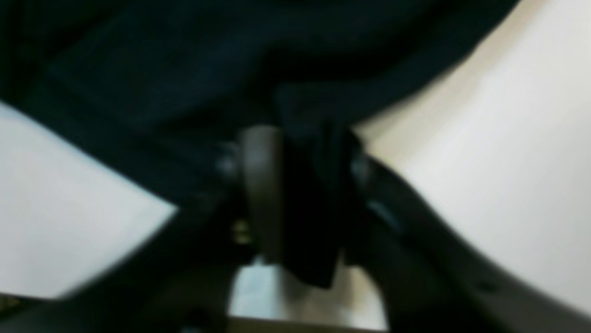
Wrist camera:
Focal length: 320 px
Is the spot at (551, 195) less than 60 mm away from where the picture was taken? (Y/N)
N
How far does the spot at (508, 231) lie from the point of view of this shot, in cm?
About 10.6 cm
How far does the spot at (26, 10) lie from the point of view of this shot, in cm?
About 10.0 cm
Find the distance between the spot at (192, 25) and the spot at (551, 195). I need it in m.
About 0.130 m
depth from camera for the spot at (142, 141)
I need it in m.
About 0.100 m
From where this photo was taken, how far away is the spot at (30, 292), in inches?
About 4.2 in
